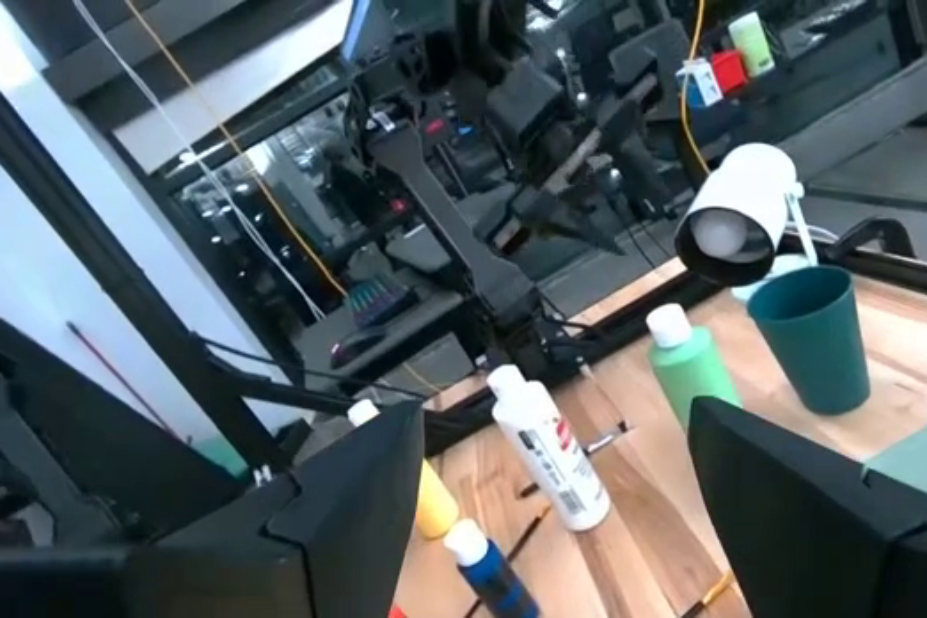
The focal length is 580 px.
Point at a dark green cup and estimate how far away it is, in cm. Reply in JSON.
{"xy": [826, 322], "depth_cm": 43.2}
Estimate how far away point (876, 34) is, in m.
3.80
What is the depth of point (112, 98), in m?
3.31
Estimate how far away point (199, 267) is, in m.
3.49
